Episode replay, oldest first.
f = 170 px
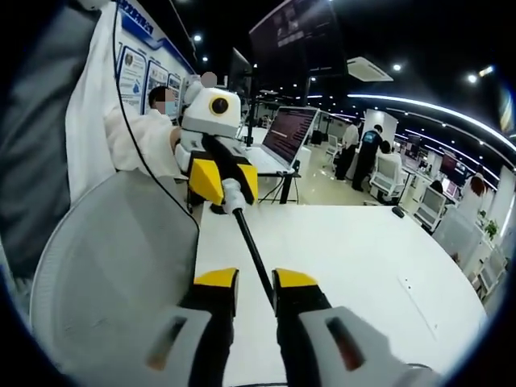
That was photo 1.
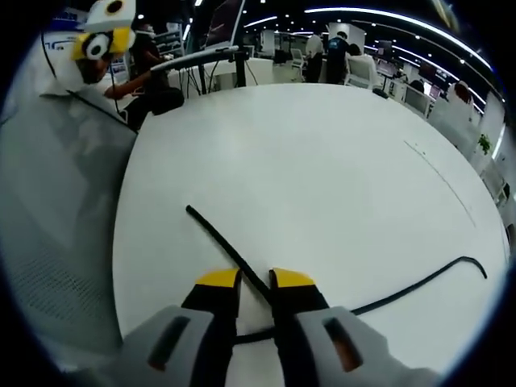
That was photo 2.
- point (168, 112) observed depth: 0.4 meters
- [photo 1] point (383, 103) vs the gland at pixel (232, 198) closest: the gland at pixel (232, 198)
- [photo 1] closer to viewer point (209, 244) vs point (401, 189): point (209, 244)
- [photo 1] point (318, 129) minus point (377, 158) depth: 3.0 meters
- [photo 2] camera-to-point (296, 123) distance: 0.3 meters
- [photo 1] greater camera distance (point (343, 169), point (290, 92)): point (290, 92)
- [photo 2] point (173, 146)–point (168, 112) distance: 0.2 meters
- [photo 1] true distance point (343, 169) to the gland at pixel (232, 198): 4.0 meters
